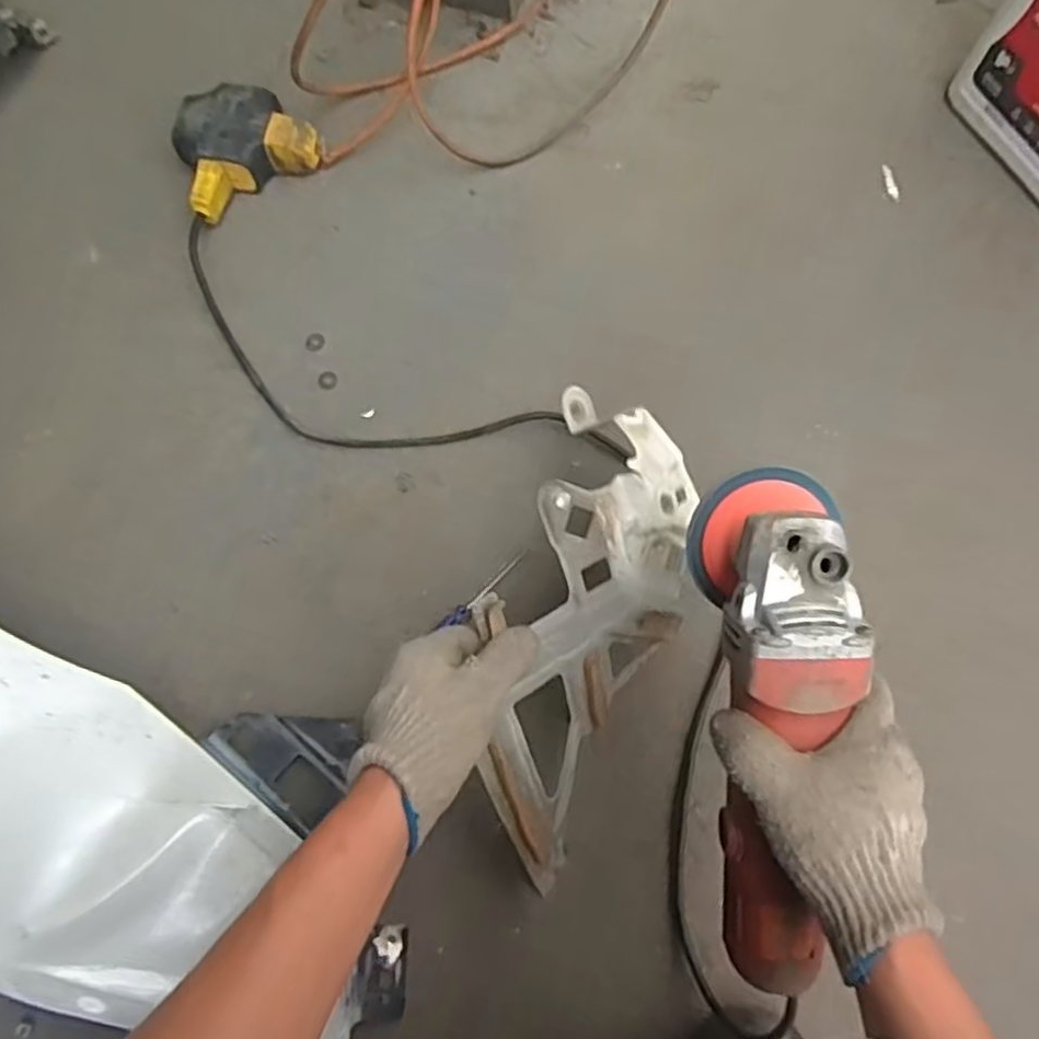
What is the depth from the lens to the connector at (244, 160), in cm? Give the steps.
Edge pixels: (189, 207), (320, 136)
Actual size across the line of sight ≈ 14.0 cm
Size in pixels = sqrt((320 - 189)^2 + (207 - 136)^2) = 149 px
Focal length ≈ 750 px
Depth = focal length * actual size / size in pixels = 750 * 14.0 / 149 = 70.5 cm
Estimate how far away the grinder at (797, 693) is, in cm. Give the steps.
Edge pixels: (754, 469), (804, 990)
Actual size across the line of sight ≈ 28.6 cm
Size in pixels = sqrt((804 - 754)^2 + (990 - 469)^2) = 523 px
Depth = focal length * actual size / size in pixels = 750 * 28.6 / 523 = 41.0 cm
